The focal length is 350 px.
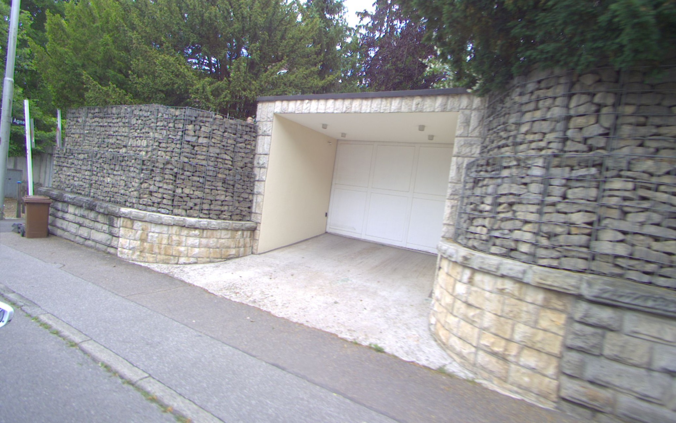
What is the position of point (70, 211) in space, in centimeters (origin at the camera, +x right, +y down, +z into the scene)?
(-601, -20, 776)

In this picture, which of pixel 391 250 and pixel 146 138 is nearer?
pixel 146 138

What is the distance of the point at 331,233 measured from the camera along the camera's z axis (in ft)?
31.6

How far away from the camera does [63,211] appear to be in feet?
25.9

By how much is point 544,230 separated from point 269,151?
554cm

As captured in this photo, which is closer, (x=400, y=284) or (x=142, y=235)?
(x=400, y=284)

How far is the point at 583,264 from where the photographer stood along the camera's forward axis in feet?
9.92

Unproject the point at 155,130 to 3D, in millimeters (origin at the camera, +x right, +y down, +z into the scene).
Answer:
(-3625, -1711, 6839)

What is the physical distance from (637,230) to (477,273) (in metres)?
1.34

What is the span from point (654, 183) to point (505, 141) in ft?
4.74

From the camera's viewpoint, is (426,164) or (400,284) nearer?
(400,284)

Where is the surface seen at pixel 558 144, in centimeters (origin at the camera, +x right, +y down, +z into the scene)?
(213, -72, 338)

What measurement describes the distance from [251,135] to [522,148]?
5.42 metres

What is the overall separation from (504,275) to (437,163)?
16.7 ft

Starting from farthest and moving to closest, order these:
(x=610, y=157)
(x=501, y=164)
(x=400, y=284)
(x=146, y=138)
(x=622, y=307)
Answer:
1. (x=146, y=138)
2. (x=400, y=284)
3. (x=501, y=164)
4. (x=610, y=157)
5. (x=622, y=307)

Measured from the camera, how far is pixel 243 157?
7325 millimetres

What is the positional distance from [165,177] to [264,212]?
201cm

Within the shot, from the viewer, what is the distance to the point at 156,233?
255 inches

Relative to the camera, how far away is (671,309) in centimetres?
255

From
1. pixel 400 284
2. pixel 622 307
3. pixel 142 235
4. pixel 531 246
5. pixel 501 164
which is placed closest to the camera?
pixel 622 307

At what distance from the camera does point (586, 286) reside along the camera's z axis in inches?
112

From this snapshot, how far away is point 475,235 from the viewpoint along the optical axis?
3.90 m

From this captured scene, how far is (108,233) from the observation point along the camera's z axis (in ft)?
22.8
